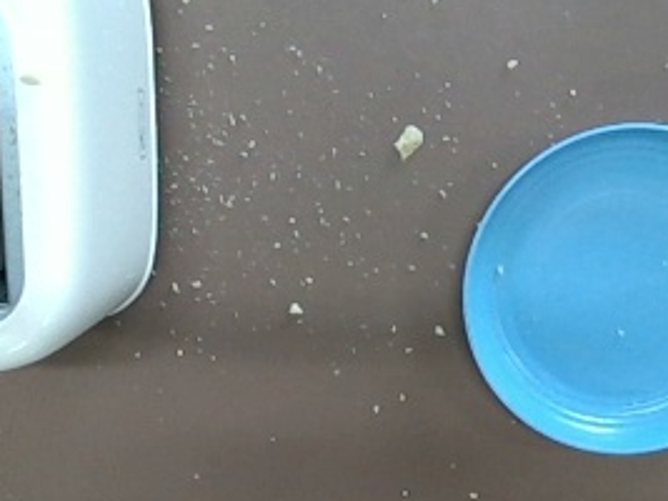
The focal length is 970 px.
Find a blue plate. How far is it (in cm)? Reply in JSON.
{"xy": [629, 296], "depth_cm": 59.0}
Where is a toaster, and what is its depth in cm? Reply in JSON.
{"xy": [8, 1], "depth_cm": 40.4}
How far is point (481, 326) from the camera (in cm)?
57.9
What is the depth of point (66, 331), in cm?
45.0
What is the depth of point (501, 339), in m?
0.586
